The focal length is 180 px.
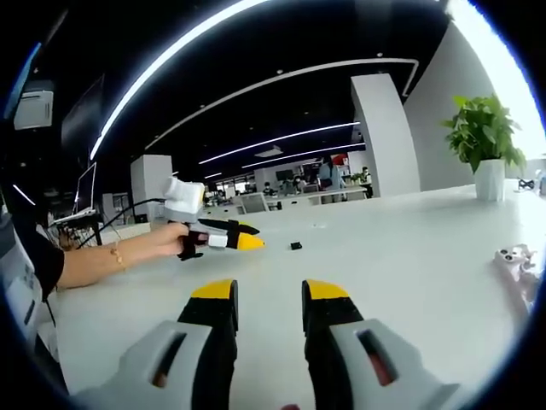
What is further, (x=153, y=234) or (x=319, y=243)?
(x=319, y=243)

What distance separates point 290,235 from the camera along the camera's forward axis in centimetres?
51.0

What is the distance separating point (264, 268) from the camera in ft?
1.016

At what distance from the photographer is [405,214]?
1.398 feet

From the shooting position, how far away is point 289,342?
4.85 inches

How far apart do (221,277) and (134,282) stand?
21.8cm

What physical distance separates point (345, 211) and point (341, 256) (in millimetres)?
444

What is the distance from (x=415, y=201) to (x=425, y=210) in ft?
0.600

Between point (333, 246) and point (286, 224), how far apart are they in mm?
346

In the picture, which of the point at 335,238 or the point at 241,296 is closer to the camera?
the point at 241,296

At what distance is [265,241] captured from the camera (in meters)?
0.495

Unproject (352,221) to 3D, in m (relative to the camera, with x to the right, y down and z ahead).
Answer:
(0.248, 0.069, 0.514)

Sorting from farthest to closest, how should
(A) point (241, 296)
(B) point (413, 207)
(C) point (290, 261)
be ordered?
1. (B) point (413, 207)
2. (C) point (290, 261)
3. (A) point (241, 296)

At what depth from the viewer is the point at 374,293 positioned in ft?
0.536

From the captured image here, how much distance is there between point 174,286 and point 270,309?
198 millimetres

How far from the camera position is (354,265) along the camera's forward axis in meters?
0.249

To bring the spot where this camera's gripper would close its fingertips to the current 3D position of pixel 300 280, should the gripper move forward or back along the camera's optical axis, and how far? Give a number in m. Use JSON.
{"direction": "forward", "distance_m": 0.117}

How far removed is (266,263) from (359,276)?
0.183 meters

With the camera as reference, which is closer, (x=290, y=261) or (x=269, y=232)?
(x=290, y=261)

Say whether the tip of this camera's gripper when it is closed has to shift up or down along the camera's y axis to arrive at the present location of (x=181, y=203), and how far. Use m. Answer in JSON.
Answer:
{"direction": "up", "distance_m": 0.049}

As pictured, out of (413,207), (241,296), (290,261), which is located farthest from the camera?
(413,207)

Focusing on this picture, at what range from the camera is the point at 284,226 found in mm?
641

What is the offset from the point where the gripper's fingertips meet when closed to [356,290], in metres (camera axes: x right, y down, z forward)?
(0.092, 0.059, 0.055)

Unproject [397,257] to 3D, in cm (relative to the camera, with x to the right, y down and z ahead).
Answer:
(20.1, 9.5, 22.5)

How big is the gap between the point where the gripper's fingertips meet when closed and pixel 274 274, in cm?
16.9

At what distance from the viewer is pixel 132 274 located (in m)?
0.307

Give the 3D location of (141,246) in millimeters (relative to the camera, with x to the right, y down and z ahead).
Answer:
(-227, 79, 228)
